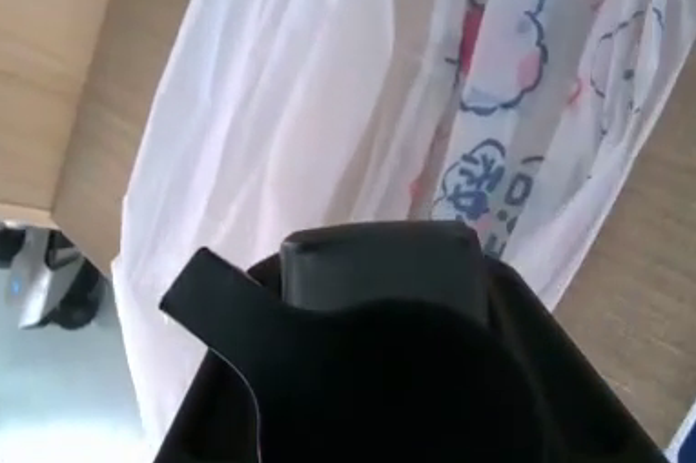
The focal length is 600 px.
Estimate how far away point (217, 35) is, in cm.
26.0
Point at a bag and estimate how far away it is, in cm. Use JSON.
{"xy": [370, 101], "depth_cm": 33.5}
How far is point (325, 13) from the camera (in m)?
0.287
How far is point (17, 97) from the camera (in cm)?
55.5
